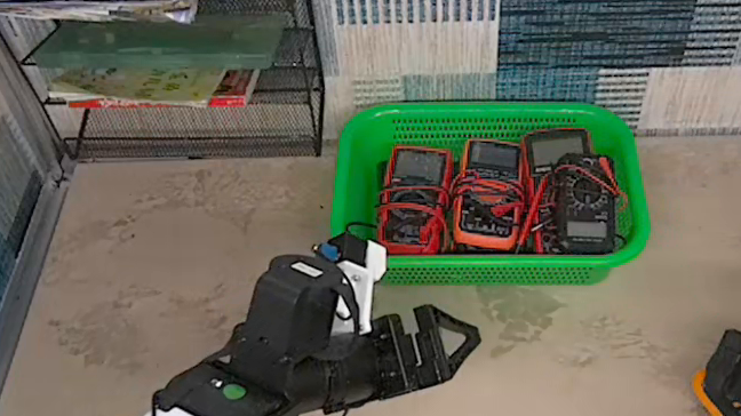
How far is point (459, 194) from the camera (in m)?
1.067
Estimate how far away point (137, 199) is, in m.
1.181
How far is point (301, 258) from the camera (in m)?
0.672
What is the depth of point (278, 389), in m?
0.635
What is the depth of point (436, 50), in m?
1.153
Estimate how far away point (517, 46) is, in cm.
115.2
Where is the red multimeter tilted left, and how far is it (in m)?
(417, 183), 1.083 m
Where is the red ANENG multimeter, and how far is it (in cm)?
(549, 149), 108.5 cm
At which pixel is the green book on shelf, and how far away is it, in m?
(118, 60), 0.955 m
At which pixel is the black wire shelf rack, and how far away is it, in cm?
(292, 105), 103.4 cm
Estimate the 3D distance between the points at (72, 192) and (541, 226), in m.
0.647
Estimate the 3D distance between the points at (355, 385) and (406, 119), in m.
0.527
